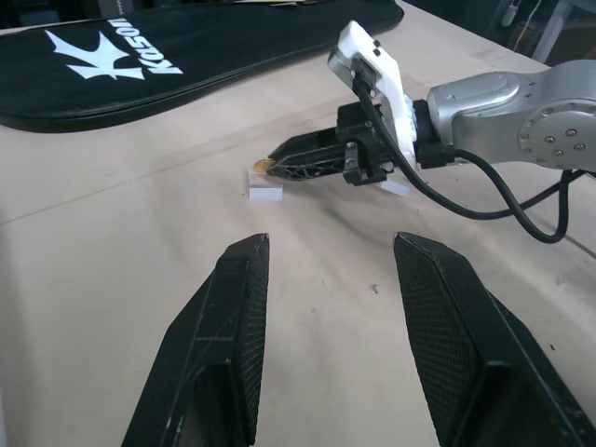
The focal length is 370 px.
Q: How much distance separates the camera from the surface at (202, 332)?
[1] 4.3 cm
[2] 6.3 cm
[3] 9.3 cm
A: [2]
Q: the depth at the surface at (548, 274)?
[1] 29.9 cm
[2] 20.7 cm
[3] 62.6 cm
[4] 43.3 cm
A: [1]
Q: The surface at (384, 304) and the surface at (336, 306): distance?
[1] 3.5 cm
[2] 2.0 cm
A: [1]
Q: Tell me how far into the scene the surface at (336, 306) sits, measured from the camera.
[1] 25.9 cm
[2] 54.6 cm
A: [1]
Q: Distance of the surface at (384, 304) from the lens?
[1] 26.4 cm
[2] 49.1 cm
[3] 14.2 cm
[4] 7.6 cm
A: [1]
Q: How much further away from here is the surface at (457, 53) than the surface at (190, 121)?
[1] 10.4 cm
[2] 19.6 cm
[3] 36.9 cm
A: [2]
